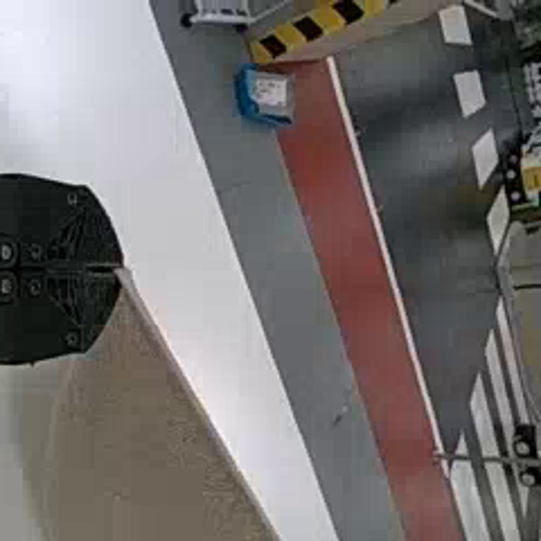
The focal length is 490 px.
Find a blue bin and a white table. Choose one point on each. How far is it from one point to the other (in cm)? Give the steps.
Blue bin: at (246, 93), depth: about 206.4 cm
White table: at (145, 170), depth: about 55.2 cm
Gap in the image plane: about 63.0 cm
Depth gap = 206.4 - 55.2 = 151.2 cm
Straight-line distance = sqrt(gap in the image plane^2 + depth gap^2) = sqrt(63.0^2 + 151.2^2) = 163.8 cm
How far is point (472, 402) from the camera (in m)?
4.550
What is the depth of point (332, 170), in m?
2.796
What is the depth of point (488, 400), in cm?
510.1
